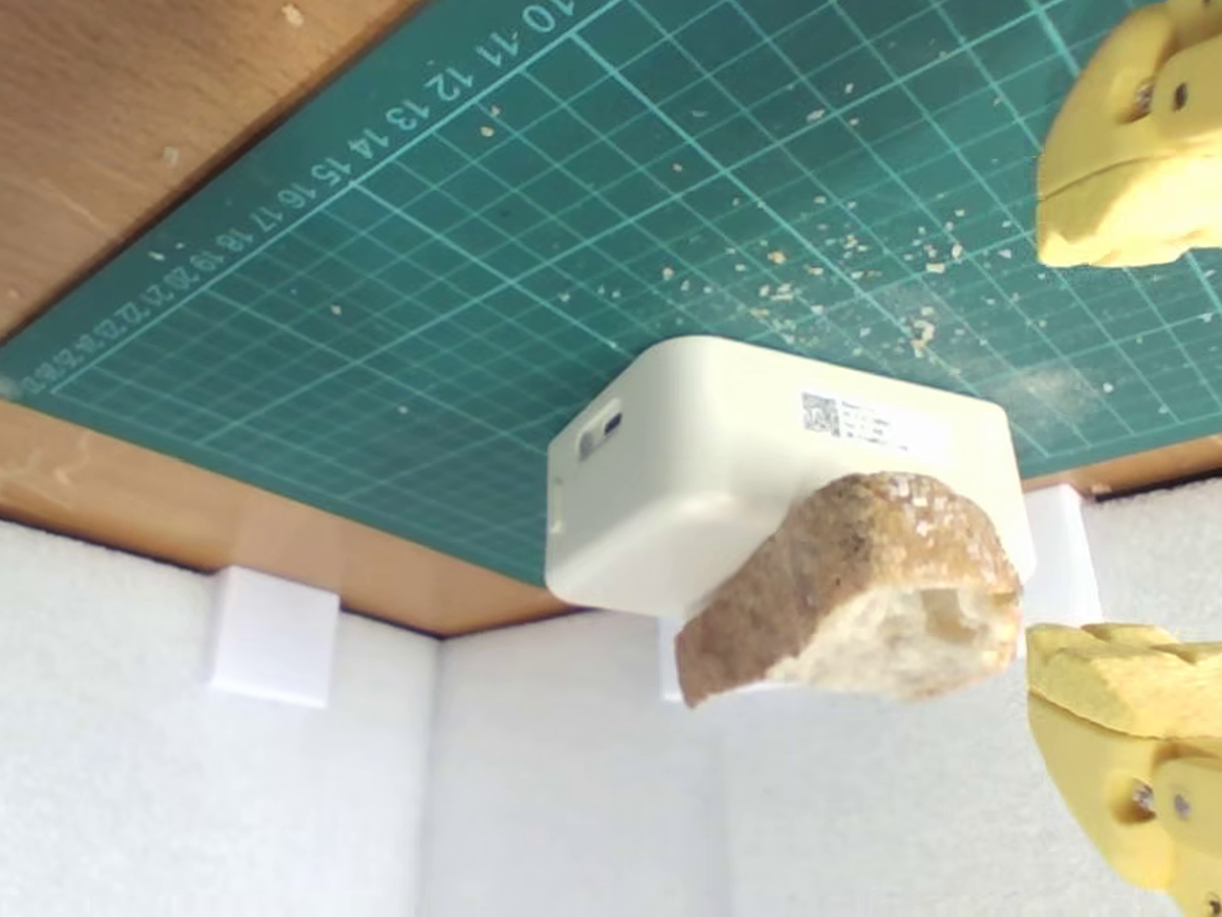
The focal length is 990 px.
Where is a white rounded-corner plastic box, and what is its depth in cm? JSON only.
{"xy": [725, 425], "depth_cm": 30.9}
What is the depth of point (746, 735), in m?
0.494
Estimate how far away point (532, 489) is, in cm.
43.8
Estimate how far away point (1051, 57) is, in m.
0.216
